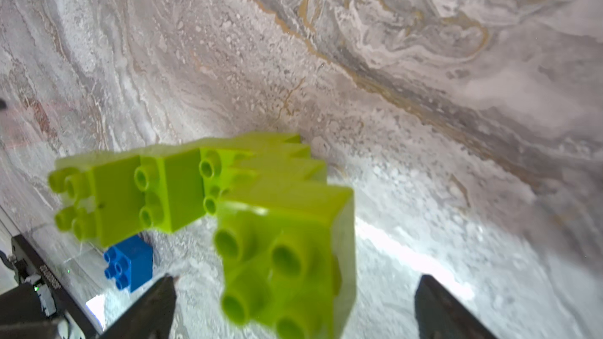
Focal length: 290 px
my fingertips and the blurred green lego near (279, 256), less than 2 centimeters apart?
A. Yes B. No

B

